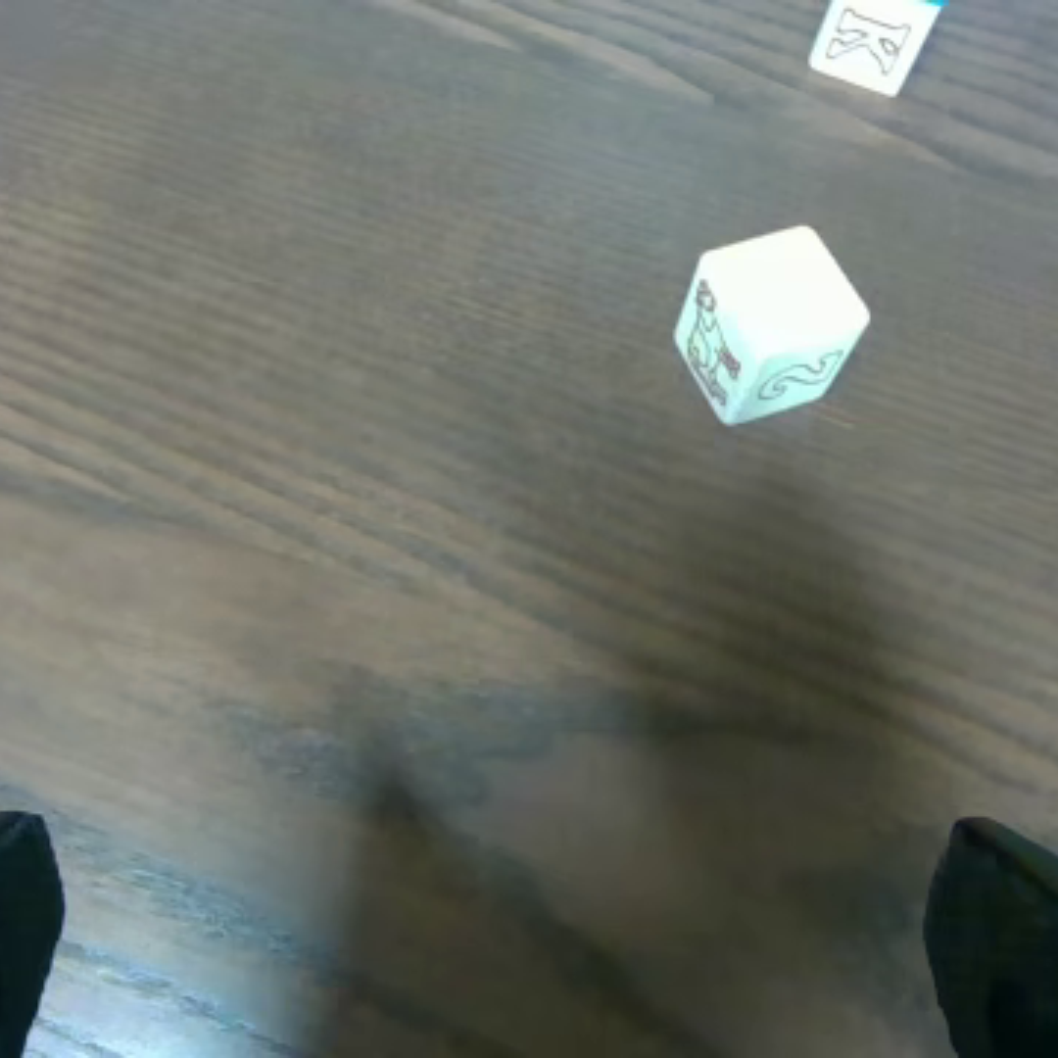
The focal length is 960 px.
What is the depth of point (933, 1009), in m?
0.176
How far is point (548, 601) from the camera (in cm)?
20.8
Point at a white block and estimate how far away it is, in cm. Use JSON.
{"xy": [777, 318], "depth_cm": 20.8}
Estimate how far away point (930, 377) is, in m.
0.241
